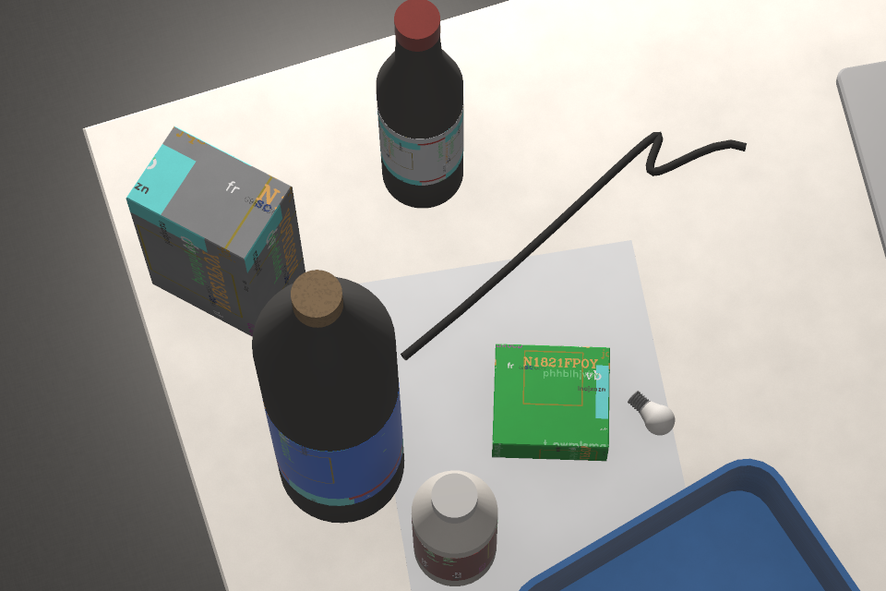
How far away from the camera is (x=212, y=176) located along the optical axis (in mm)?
1603

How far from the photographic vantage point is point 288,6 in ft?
9.418

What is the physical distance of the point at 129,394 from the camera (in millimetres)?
2685

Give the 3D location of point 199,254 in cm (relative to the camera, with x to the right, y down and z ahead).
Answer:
(-16.4, -2.8, 161.9)

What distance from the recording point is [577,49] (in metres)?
1.806

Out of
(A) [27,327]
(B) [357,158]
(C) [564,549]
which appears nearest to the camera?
(C) [564,549]

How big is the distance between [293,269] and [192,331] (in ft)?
0.290

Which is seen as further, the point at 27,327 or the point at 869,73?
the point at 27,327

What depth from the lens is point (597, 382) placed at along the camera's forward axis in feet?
5.487

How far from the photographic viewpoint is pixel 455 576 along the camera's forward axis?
1624 millimetres

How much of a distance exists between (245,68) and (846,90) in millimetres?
1194

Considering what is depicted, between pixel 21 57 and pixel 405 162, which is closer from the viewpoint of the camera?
pixel 405 162

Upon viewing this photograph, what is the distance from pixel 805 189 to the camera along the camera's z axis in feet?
5.775

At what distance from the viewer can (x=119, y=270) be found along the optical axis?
274.3cm

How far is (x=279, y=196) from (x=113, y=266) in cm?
117.9

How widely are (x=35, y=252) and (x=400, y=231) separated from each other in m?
1.092

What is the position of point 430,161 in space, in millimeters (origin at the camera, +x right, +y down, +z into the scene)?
(-9, -94, 1685)
